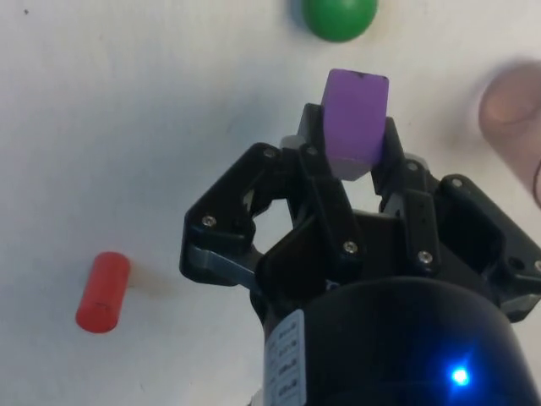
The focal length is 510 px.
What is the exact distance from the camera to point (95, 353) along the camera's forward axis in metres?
0.47

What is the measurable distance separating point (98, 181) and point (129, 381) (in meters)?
0.22

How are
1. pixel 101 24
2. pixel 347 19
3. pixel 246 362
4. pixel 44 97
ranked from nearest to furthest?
pixel 347 19, pixel 101 24, pixel 44 97, pixel 246 362

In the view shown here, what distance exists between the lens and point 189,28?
0.31 m

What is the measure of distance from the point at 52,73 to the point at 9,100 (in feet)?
0.12

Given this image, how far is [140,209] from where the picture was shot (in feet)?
1.26

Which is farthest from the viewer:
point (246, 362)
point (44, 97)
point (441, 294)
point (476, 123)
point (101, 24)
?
point (246, 362)

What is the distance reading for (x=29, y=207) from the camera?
1.241 ft

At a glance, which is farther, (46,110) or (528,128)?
(46,110)

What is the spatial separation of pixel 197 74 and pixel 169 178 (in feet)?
0.26

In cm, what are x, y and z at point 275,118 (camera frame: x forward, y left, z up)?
(35.0, -0.3, 6.3)

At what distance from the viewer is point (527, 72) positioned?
0.34 metres

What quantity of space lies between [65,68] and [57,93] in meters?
0.02

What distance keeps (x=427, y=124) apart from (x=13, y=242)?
0.32 m

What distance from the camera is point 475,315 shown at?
0.382 ft

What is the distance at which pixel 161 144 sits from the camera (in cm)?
35.5

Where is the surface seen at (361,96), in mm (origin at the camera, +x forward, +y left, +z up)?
(216, -38, 49)

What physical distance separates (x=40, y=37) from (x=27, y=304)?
0.23 m

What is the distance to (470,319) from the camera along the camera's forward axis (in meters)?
0.12

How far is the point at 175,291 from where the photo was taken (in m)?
0.43

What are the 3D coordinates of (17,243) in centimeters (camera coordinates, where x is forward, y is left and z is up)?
(39.6, 19.4, -2.4)

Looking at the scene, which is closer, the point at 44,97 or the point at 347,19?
the point at 347,19

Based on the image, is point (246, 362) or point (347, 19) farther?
point (246, 362)
